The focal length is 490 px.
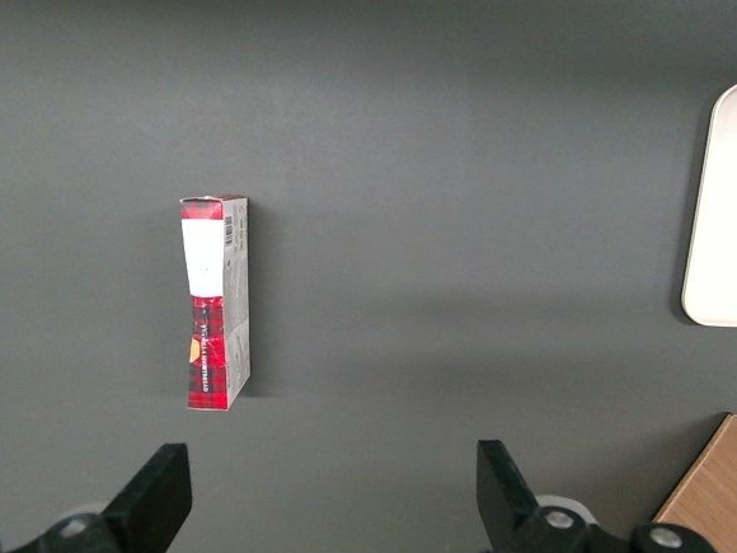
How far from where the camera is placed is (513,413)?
22.59 inches

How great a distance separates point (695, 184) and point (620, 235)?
3.69 inches

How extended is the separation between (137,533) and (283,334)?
0.45 metres

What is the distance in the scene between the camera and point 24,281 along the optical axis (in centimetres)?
53.7

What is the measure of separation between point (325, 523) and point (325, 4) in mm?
581

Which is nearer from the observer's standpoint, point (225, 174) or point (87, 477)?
point (225, 174)

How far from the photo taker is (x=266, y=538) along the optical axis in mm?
596

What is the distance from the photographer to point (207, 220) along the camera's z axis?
435 millimetres

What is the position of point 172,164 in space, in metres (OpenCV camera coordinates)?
(-0.206, -0.117, 0.518)

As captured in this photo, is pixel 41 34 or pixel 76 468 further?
pixel 76 468

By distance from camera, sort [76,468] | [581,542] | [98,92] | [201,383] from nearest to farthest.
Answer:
[581,542], [201,383], [98,92], [76,468]

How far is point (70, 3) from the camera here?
491 mm

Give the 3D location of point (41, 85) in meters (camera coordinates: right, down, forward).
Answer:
(-0.334, -0.195, 0.503)

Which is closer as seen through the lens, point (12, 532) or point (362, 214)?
point (362, 214)

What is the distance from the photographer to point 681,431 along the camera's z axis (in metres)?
0.58

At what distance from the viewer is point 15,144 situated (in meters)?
0.51

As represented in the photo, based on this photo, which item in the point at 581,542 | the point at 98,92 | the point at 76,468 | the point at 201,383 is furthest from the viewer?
the point at 76,468

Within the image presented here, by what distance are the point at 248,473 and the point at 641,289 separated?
1.647 ft

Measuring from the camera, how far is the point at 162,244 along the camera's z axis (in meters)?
0.53

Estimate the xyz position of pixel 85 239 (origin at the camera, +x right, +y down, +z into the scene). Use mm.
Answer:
(-306, -40, 531)

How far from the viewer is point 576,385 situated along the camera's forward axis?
0.57m

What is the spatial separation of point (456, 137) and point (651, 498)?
19.56 inches

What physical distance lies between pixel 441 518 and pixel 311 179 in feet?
1.42
